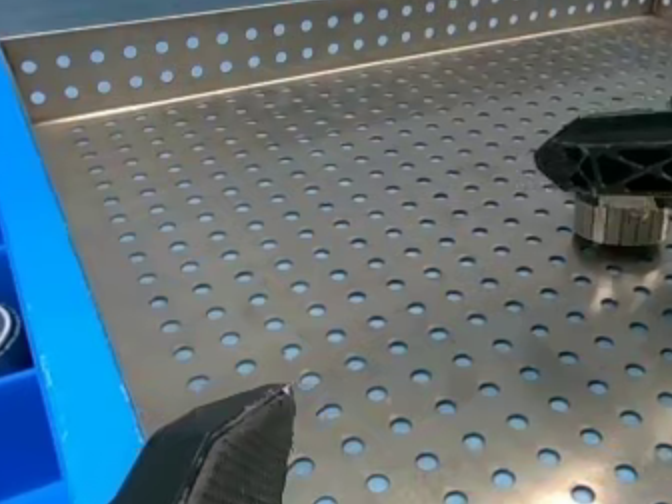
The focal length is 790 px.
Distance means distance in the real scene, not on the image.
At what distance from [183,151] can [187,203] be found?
0.146ft

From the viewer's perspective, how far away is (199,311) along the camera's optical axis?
27.4 centimetres

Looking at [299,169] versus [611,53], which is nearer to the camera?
[299,169]

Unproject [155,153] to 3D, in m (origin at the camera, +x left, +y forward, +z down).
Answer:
(0.079, 0.368, -0.044)

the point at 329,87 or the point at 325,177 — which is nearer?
the point at 325,177

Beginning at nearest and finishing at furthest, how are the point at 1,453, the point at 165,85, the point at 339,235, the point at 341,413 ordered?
1. the point at 1,453
2. the point at 341,413
3. the point at 339,235
4. the point at 165,85

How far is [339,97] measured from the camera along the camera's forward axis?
413 millimetres

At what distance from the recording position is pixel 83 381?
15.7cm

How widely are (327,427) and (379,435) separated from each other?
1.5 centimetres

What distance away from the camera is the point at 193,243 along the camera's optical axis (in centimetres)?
30.7

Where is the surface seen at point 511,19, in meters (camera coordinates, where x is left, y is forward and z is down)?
(-0.105, 0.469, -0.140)

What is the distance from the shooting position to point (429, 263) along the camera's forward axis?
289 millimetres

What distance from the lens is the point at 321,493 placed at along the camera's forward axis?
20.5 cm

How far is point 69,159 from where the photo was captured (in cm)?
36.6

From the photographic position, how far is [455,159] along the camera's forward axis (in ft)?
1.162

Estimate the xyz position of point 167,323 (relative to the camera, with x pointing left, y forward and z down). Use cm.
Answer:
(5.5, 27.0, 2.4)

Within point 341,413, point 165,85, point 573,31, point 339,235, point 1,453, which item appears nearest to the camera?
point 1,453

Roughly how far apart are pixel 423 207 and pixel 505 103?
0.365 feet

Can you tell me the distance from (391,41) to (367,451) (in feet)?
0.943

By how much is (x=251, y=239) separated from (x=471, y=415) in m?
0.122

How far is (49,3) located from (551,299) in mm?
402

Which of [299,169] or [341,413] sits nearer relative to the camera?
[341,413]

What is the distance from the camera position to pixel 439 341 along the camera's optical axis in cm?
25.4
